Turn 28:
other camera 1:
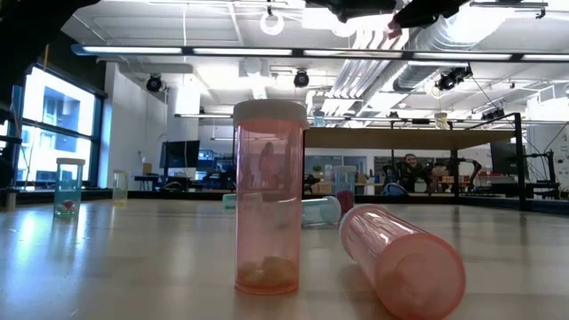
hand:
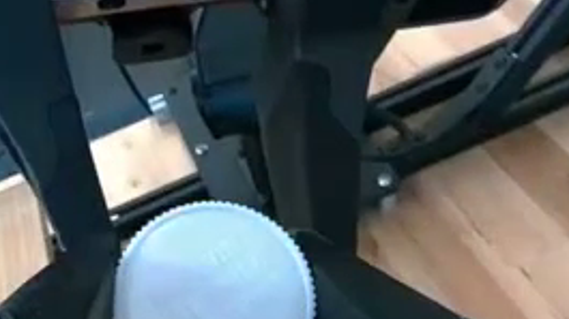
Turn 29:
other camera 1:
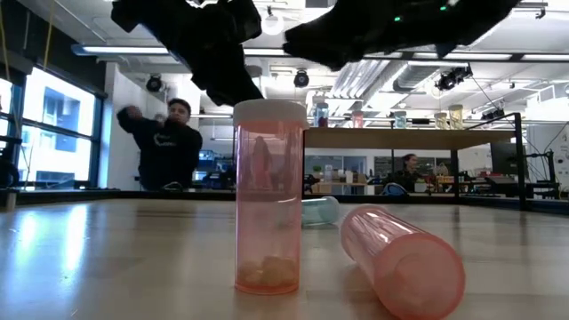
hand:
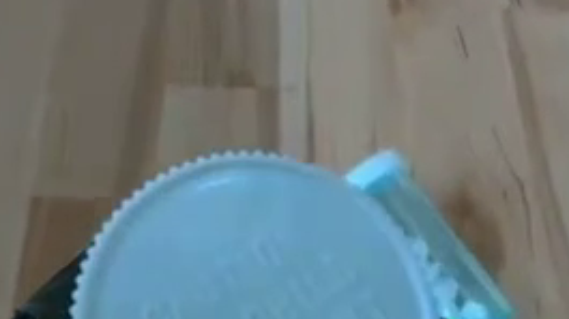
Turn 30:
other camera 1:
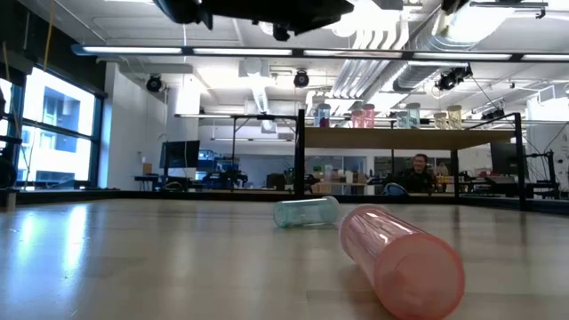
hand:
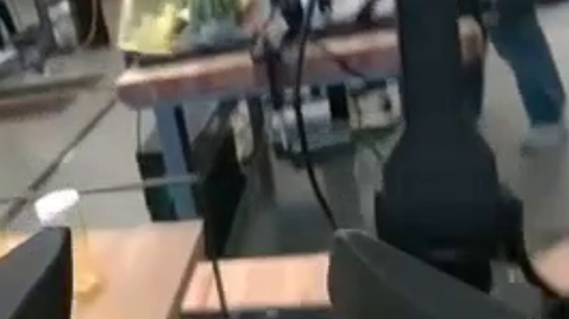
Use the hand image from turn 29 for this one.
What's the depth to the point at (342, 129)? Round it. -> Approximately 26cm.
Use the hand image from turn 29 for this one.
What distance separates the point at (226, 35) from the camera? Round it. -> It's roughly 27cm from the lens.
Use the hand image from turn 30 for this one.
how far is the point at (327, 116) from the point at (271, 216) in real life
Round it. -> Approximately 51cm.
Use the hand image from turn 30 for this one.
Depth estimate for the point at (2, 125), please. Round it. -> About 427cm.
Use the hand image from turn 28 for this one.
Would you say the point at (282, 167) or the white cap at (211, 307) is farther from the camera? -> The farther one is the point at (282, 167).
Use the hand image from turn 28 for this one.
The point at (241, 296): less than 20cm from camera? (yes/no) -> yes
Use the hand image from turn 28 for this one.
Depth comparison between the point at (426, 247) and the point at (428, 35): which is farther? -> The point at (428, 35), by depth.
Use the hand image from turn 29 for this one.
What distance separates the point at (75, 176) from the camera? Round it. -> I'd estimate 24cm.
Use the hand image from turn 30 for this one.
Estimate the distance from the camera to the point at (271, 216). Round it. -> It's about 240cm away.
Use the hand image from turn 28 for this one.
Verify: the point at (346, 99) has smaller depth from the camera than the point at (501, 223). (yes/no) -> yes
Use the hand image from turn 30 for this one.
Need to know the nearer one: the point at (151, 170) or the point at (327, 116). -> The point at (151, 170) is closer to the camera.
